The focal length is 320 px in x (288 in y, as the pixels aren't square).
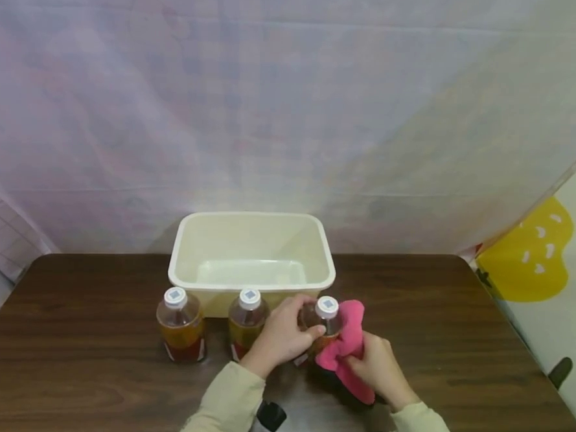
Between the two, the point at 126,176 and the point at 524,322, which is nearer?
the point at 126,176

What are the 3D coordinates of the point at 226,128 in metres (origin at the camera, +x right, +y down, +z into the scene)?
(-0.090, -0.143, 0.462)

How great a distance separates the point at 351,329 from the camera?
46.5 cm

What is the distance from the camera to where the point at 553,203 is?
0.618 m

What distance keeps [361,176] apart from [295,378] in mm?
397

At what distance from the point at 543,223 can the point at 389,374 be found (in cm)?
45.9

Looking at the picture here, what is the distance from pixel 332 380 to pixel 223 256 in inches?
13.04

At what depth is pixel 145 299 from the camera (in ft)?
2.032

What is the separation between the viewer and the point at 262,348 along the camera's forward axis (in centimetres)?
39.7

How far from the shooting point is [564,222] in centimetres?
59.0

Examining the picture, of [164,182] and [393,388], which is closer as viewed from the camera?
[393,388]

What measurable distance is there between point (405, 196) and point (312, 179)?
191mm

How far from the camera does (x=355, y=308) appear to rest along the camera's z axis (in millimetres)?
478

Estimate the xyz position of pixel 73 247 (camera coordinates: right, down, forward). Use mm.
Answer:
(-463, 75, 661)

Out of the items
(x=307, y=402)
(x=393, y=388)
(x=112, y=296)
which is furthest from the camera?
(x=112, y=296)

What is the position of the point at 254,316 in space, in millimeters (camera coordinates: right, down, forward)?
(-50, 164, 466)

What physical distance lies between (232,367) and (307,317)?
0.136 metres

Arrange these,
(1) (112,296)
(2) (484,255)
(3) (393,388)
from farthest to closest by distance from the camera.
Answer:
(2) (484,255) → (1) (112,296) → (3) (393,388)

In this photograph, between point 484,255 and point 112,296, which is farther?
point 484,255

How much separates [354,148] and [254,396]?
39.8 cm

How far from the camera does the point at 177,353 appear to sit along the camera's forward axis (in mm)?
514

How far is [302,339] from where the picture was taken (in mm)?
410

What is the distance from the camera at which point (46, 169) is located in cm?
48.0
